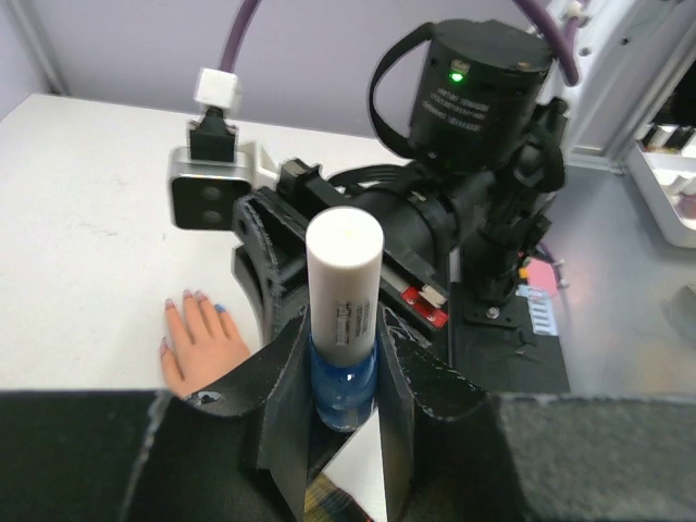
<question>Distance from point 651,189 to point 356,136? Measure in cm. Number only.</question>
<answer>48.4</answer>
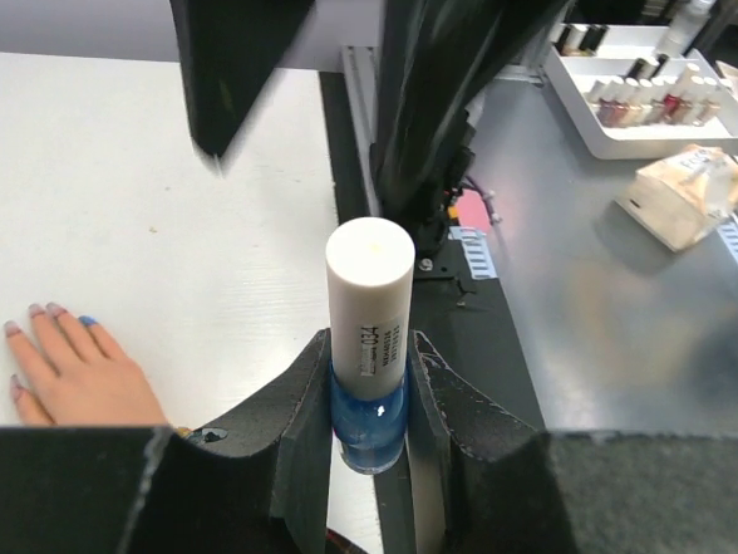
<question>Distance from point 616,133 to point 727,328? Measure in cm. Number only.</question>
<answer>30.7</answer>
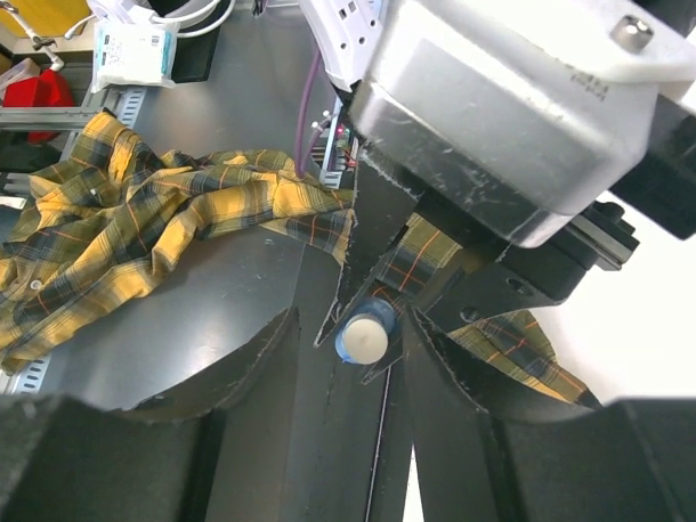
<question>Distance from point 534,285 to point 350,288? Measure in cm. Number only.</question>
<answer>7.6</answer>
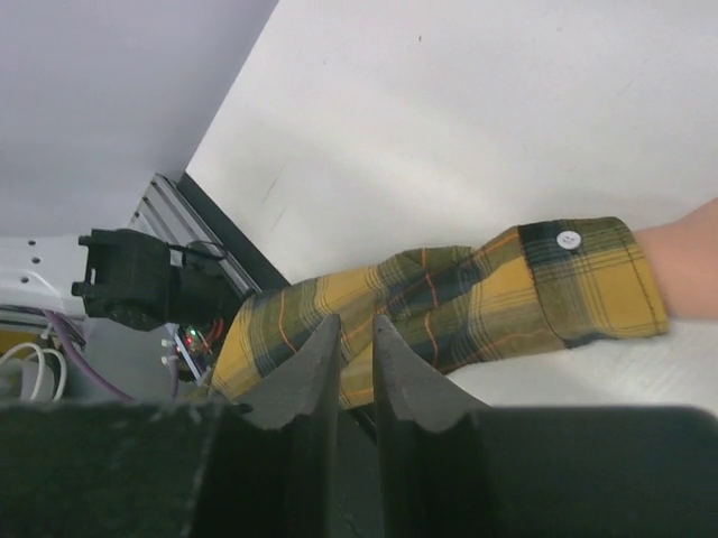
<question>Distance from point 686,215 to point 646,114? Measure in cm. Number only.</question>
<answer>8.3</answer>
